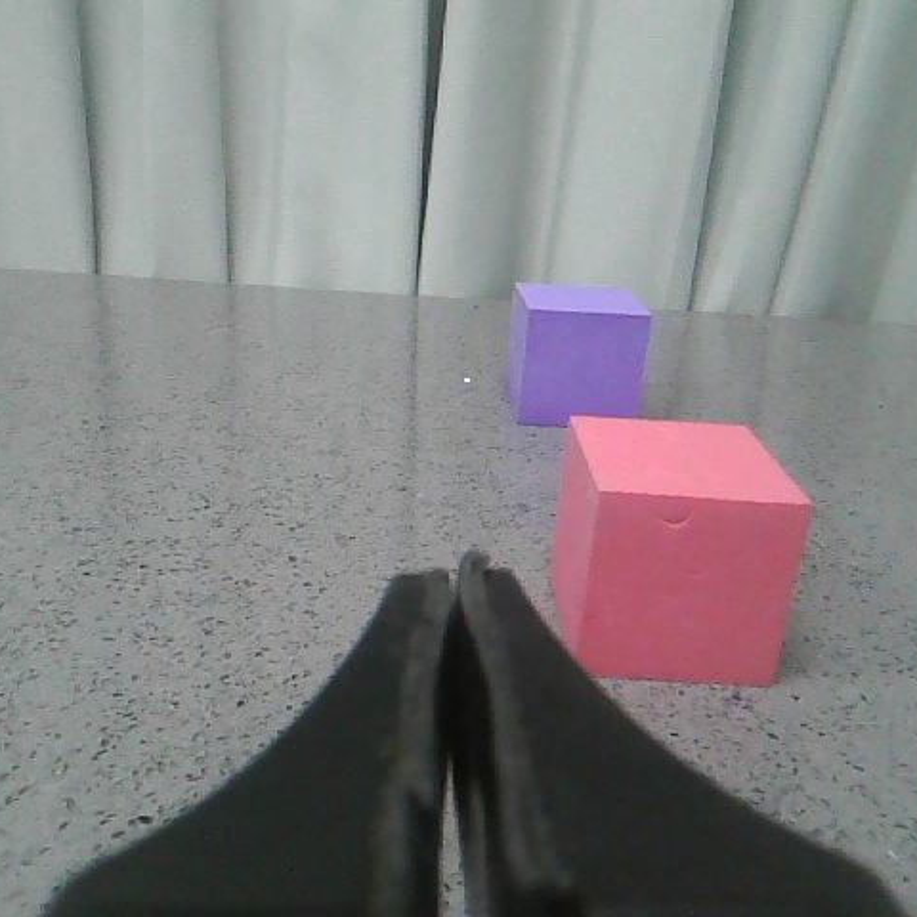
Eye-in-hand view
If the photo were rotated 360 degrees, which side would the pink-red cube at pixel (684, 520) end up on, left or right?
right
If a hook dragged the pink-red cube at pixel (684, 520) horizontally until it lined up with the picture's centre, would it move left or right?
left
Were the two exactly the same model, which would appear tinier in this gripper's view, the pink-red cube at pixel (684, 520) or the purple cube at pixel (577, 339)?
the purple cube
